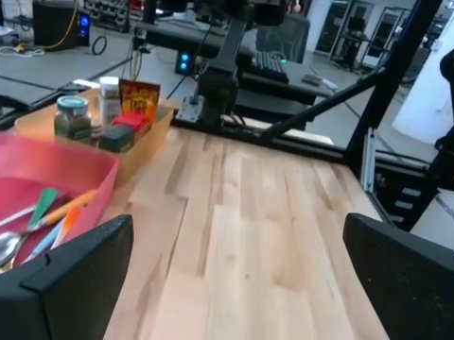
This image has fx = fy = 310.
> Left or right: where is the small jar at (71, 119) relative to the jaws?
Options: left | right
left
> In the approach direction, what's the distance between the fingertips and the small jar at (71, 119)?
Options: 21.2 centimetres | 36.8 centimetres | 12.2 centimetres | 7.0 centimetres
36.8 centimetres
